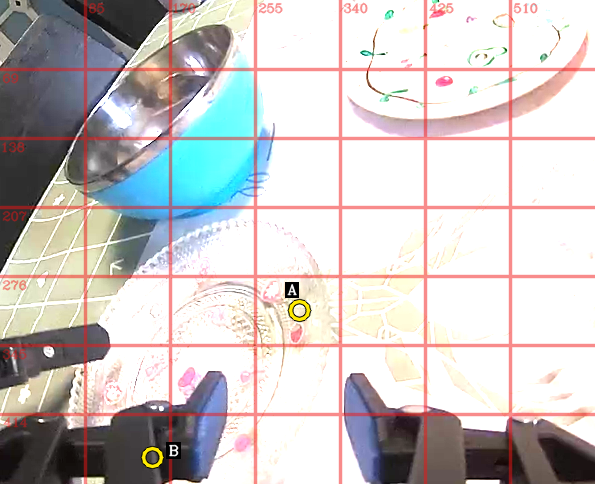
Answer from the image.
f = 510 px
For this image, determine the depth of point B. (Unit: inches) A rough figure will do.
3
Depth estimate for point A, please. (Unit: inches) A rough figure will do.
9
